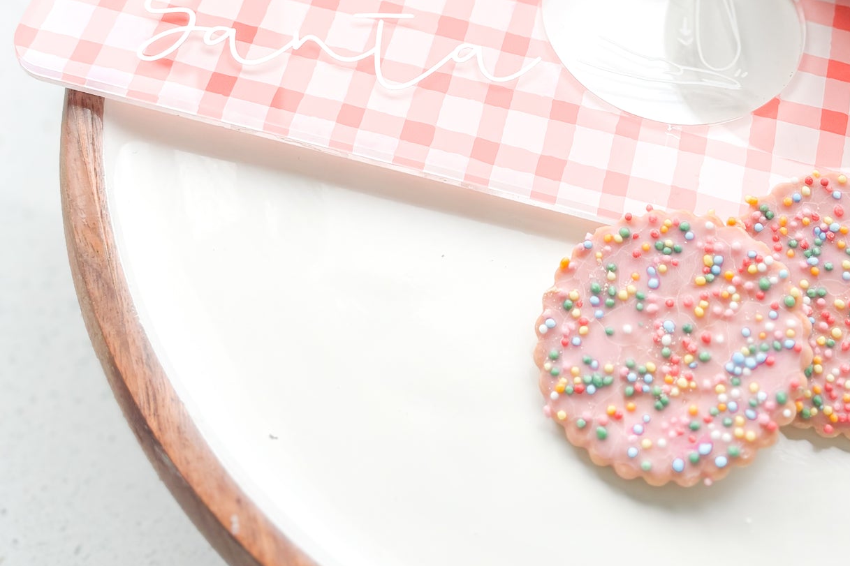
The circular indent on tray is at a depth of 38.8 centimeters.
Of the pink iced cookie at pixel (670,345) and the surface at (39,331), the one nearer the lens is the pink iced cookie at pixel (670,345).
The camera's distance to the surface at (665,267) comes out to 33.9 centimeters.
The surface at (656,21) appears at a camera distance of 38.7 centimeters.
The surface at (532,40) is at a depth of 37.9 centimeters.
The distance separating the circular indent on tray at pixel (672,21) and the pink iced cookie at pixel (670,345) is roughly 8.9 centimeters.
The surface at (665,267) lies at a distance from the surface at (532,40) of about 6.9 centimeters.
